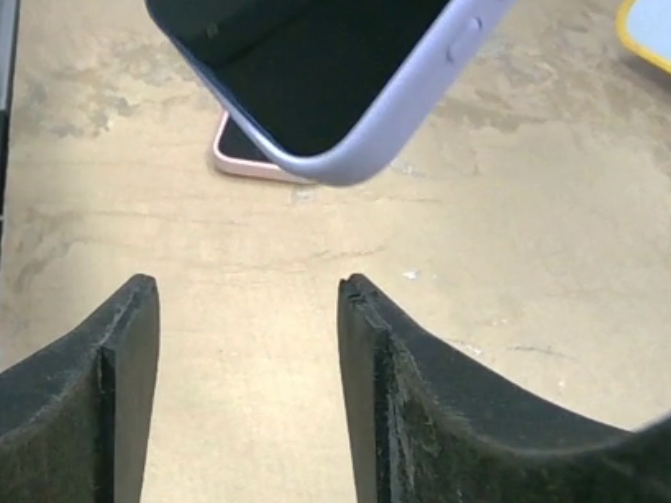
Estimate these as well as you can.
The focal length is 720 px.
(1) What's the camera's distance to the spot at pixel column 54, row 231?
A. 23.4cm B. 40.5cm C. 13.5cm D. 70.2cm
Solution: B.
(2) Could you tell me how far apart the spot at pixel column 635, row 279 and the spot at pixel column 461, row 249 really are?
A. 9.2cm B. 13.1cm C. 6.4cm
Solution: A.
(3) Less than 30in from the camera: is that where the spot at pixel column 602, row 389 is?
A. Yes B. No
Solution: A.
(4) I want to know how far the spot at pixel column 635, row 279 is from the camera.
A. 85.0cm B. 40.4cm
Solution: B.
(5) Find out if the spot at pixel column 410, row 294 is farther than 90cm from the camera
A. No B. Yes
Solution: A.
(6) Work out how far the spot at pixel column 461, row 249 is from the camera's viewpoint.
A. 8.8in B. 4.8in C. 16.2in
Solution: C.
